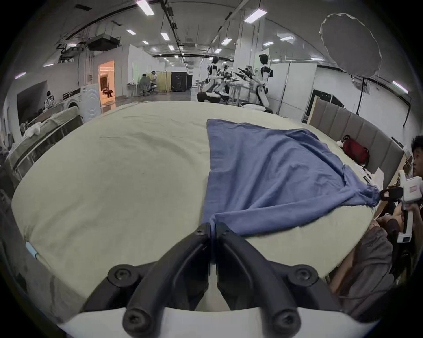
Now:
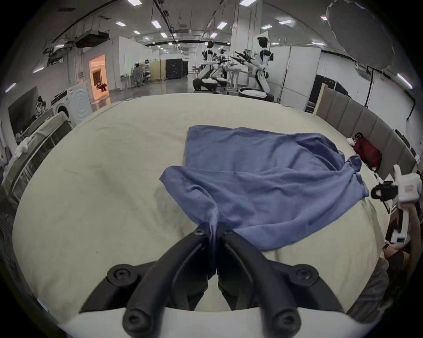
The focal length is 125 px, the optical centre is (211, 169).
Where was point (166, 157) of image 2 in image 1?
[191, 133]
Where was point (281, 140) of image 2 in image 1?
[271, 132]
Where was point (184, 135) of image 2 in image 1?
[202, 124]
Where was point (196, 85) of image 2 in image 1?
[200, 98]
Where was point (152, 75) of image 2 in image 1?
[158, 86]
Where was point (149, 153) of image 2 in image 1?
[178, 130]
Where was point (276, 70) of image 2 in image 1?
[275, 85]
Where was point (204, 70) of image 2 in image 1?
[208, 84]
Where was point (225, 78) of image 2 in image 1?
[227, 93]
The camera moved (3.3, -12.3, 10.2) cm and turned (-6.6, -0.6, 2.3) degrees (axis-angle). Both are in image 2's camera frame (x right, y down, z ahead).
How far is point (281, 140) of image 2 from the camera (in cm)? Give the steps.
Match in image 1: (271, 132)
Lens distortion: too large to triangulate
Estimated depth ≈ 32.5 cm
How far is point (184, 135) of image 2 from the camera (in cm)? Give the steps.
Match in image 1: (202, 124)
Lens distortion: small
With the camera's turn undone = (202, 124) rotated by (6.6, 0.6, -2.3) degrees = (201, 107)
Parallax in y = 107 − 135 = -28 px
Pixels from centre = 107 − 169 = -62 px
Depth = (focal length × move down − pixels from centre × move ahead) ÷ parallax = (125 × (-12.3) − (-62) × 10.2) ÷ (-28) = (-1537.5 − (-632.4)) ÷ (-28) = -905.1 ÷ (-28) = 32.3 cm
